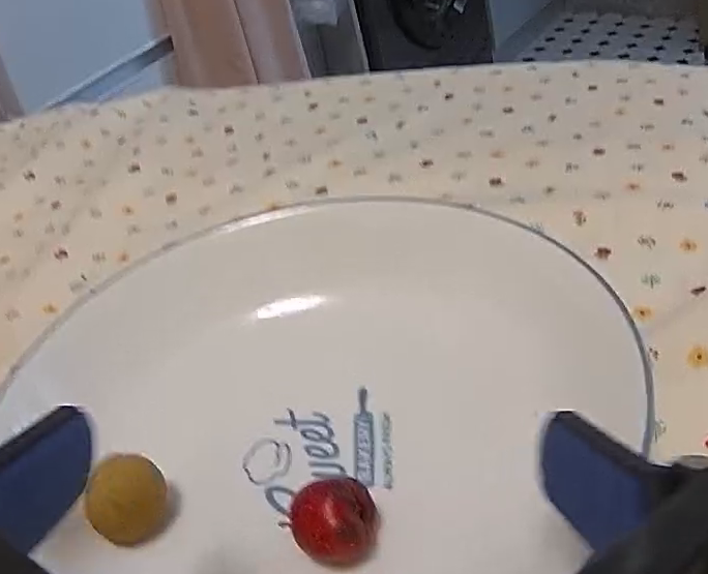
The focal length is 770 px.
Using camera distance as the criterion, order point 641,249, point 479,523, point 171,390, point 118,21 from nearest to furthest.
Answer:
point 479,523
point 171,390
point 641,249
point 118,21

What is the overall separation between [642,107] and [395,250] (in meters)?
0.205

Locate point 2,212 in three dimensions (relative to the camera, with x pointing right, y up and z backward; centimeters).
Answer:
(-21.9, 4.5, -44.6)

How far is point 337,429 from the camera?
9.95 inches

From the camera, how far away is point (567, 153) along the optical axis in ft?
1.228

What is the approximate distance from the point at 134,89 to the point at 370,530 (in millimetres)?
1150

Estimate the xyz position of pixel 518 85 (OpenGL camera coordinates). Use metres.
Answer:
(0.102, 0.124, -0.459)

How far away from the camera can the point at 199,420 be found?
26.4 cm

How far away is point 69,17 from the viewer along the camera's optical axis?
1.085 metres

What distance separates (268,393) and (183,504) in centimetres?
5.3

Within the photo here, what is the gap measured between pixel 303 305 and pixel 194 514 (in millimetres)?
93

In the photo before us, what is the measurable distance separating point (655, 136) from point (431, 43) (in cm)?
161.5

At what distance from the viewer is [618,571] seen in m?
0.069

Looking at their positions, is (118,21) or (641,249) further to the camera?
(118,21)

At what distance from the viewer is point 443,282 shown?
0.276m

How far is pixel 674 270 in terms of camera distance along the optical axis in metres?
0.286

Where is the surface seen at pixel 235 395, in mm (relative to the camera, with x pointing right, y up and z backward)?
(-42, -39, -272)

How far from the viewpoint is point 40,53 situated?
1.057m

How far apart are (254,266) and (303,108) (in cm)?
21.9

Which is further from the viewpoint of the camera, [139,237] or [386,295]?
[139,237]

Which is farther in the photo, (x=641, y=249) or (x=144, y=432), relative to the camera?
(x=641, y=249)

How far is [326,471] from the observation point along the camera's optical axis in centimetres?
23.9

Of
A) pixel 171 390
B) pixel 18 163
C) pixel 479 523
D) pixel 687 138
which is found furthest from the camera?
pixel 18 163
